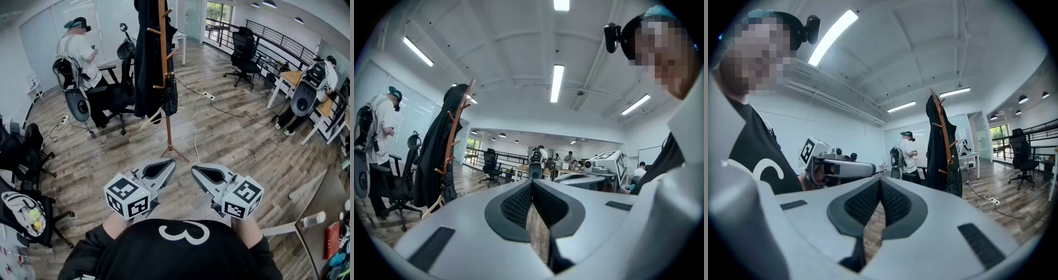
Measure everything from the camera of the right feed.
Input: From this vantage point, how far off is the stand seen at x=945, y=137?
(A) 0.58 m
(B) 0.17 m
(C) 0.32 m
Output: (A) 0.58 m
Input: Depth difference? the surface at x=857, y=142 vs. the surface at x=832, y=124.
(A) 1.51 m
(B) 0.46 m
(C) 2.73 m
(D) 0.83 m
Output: (D) 0.83 m
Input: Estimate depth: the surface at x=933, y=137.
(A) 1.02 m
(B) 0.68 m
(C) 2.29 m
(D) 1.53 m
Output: (B) 0.68 m
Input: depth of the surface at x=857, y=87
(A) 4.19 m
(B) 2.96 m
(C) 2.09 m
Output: (B) 2.96 m
